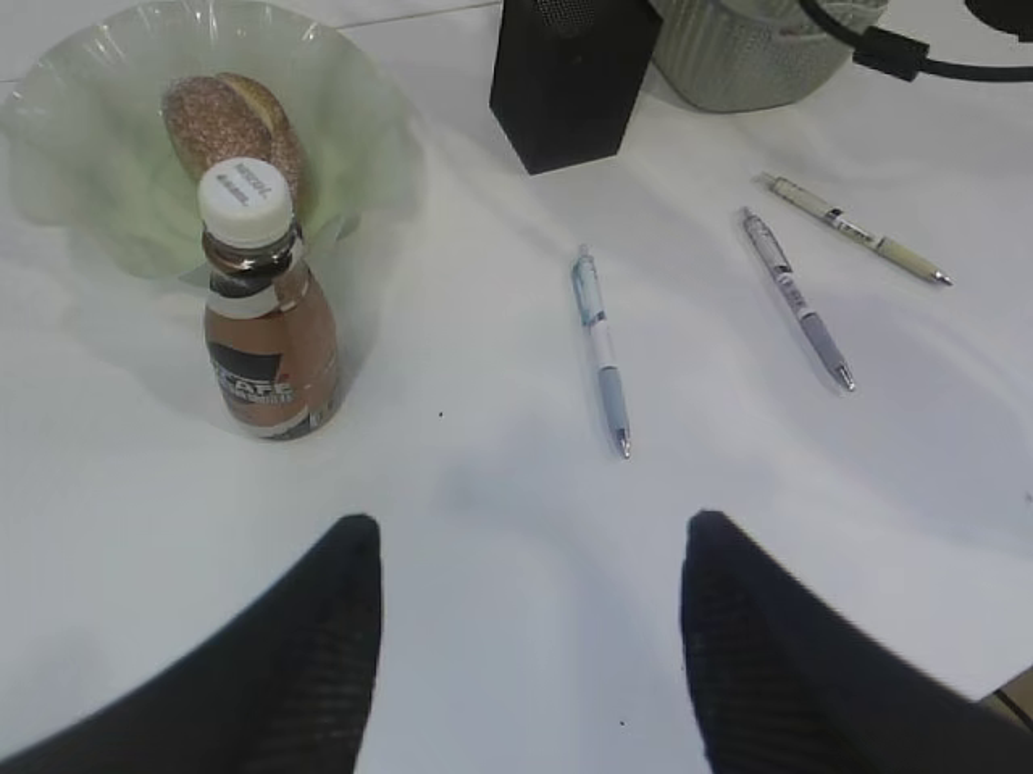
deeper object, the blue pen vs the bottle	the blue pen
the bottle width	5 cm
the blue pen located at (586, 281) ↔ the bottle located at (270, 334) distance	22 cm
